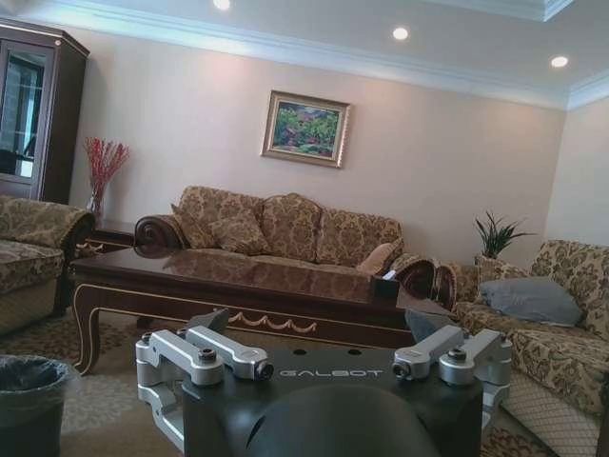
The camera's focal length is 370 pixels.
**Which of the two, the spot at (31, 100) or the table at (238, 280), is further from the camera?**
the spot at (31, 100)

